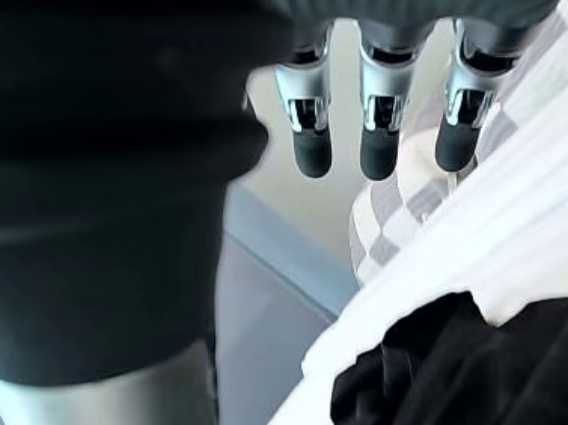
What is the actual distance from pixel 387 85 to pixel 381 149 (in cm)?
3.6

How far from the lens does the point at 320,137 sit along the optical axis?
0.19m

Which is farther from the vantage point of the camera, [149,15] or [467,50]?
[467,50]

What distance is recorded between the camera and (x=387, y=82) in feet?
0.53

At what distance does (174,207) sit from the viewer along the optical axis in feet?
0.20

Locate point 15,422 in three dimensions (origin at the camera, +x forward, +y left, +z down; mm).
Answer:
(70, 40, 32)

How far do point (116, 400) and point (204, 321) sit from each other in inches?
0.65

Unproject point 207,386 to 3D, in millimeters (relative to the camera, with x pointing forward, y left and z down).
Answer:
(81, 14, 31)

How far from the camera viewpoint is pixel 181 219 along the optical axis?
0.208 feet

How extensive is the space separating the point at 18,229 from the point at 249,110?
0.03 meters

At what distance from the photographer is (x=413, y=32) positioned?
5.25 inches

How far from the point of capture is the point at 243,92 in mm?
66

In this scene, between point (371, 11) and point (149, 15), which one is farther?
point (371, 11)

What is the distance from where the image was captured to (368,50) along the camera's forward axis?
15.5cm

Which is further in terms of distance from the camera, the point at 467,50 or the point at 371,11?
the point at 467,50

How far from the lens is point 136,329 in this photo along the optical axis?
0.215ft

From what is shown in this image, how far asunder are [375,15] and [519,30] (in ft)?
0.19

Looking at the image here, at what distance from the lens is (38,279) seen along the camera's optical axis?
0.06 metres

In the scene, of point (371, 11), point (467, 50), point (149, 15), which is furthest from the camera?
point (467, 50)

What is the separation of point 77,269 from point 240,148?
0.03 m

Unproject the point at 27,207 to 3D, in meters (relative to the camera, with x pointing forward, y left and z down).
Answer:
(0.055, 0.028, 0.000)

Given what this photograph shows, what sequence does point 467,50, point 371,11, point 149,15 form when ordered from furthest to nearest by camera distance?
point 467,50 → point 371,11 → point 149,15

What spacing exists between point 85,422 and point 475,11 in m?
0.09
